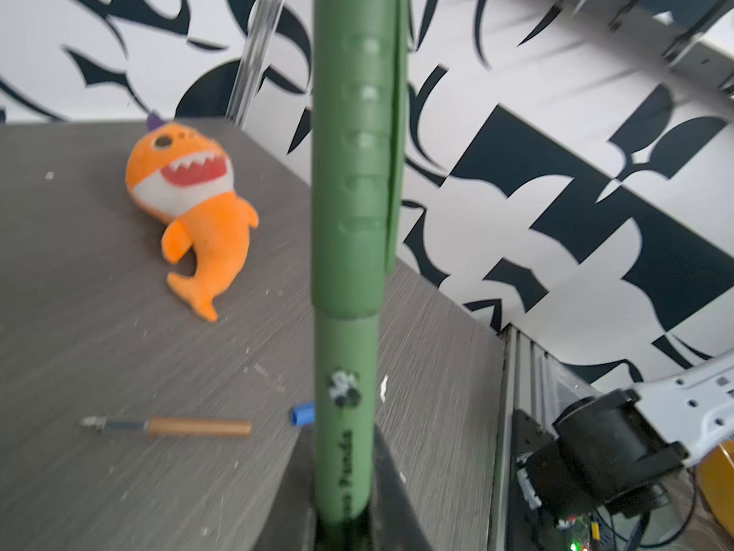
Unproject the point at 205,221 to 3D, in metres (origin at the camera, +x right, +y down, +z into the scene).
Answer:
(-0.183, -0.057, 0.364)

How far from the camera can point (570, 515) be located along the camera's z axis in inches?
15.38

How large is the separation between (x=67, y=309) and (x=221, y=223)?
0.16 m

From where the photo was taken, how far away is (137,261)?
1.140ft

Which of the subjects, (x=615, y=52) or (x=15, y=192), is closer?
(x=15, y=192)

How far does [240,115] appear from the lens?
740mm

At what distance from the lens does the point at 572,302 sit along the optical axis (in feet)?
2.10

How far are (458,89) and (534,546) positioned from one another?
23.18 inches

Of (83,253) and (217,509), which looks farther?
(83,253)

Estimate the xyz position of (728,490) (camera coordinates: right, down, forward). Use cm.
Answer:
(52.9, 29.5, 57.1)

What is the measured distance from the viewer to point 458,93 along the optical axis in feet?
1.91

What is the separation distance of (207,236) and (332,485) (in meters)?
0.35

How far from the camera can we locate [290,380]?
35.4 cm

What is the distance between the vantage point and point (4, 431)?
8.32 inches

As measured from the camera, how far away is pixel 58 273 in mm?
294

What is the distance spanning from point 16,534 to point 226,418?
0.14 meters

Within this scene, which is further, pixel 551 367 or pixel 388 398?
pixel 551 367
